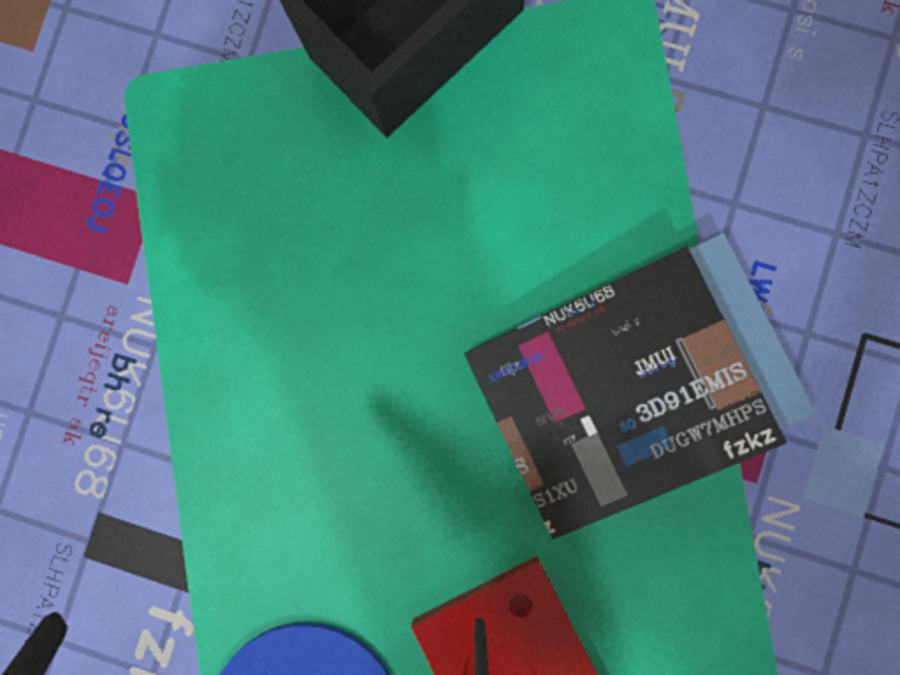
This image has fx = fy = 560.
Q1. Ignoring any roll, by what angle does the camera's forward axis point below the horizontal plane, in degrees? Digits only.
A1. 87

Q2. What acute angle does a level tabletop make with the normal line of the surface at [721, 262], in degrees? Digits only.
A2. 90

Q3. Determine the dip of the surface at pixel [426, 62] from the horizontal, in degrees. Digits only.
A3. 90

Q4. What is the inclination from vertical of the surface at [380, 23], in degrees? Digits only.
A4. 90

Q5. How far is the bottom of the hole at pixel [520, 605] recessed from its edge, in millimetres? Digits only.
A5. 6

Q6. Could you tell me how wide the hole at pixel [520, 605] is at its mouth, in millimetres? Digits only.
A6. 10

